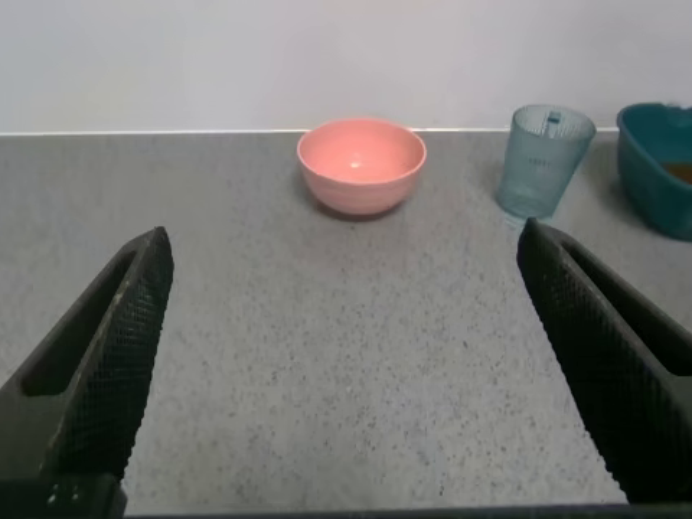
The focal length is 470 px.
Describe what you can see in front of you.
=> Two black gripper fingers frame a speckled grey surface with a pink bowl, a translucent bluish cup and a teal container near a pale wall.
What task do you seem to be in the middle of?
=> Possibly reaching toward tableware
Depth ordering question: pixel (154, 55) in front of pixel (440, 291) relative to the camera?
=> No
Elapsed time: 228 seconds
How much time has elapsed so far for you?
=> 228 seconds have elapsed.
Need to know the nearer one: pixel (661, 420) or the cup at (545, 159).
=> Pixel (661, 420)
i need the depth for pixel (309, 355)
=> Around 41.7 cm
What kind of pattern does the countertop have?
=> Dark speckles on grey
